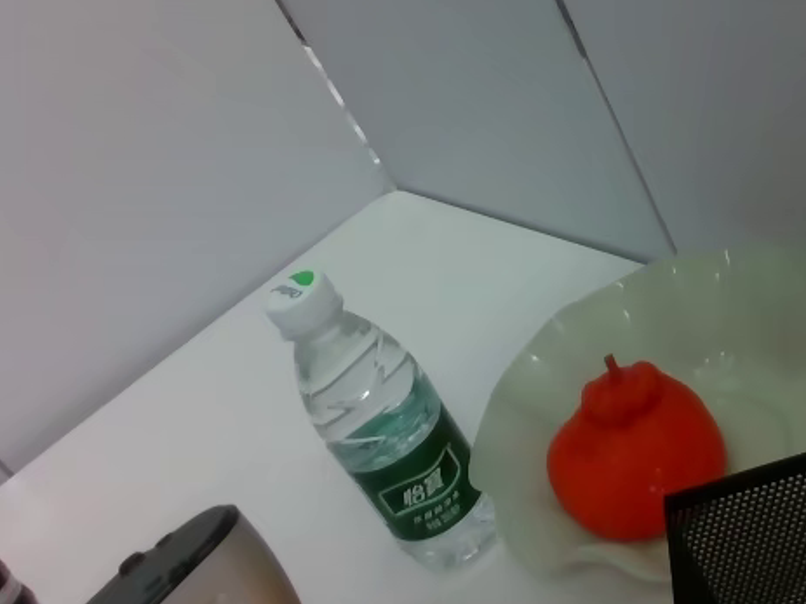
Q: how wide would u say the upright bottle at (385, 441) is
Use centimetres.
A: 5.8
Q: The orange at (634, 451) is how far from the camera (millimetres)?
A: 498
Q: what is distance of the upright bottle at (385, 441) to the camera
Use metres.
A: 0.513
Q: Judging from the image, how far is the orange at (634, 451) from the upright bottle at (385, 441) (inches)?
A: 4.8
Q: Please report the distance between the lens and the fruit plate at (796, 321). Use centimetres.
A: 55.4
